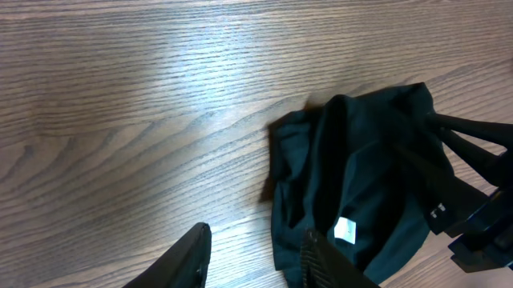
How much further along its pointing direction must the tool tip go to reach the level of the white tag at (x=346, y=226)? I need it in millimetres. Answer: 125 millimetres along the approach axis.
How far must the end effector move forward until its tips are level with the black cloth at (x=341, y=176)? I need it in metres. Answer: Still 0.126 metres.
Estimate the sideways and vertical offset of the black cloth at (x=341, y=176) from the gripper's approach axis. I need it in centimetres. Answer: It's 7.5 centimetres to the right and 5.6 centimetres down.
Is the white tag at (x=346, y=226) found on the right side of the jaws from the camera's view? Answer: yes
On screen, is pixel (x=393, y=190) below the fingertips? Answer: No.
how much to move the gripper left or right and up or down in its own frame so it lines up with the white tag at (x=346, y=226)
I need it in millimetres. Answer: The sideways and vertical offset from the gripper's axis to the white tag at (x=346, y=226) is 89 millimetres to the right and 115 millimetres down.
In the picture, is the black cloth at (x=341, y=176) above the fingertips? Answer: Yes.
